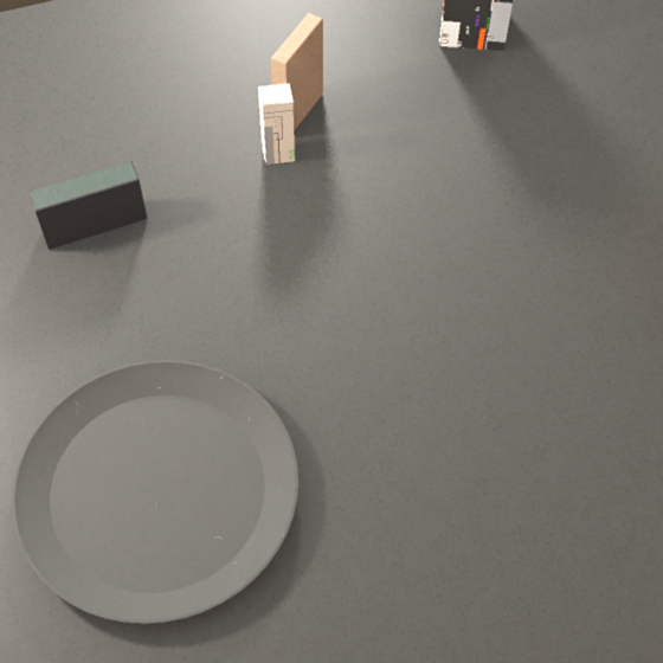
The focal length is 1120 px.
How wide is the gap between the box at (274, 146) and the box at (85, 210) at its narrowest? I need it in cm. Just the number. 10
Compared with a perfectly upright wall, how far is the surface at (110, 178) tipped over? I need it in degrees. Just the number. 90
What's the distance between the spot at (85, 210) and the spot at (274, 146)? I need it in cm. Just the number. 14
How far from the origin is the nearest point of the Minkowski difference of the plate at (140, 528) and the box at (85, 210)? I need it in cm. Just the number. 12
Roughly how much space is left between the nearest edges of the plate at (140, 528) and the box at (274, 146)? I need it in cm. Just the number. 18
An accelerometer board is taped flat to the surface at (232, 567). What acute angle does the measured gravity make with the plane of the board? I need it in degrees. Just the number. 66
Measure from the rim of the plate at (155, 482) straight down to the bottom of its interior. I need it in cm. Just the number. 1
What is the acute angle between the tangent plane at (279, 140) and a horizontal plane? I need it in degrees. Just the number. 90
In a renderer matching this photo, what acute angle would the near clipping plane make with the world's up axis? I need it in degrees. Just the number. 58
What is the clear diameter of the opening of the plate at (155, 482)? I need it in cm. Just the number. 17
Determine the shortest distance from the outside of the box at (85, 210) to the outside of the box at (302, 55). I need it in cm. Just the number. 12
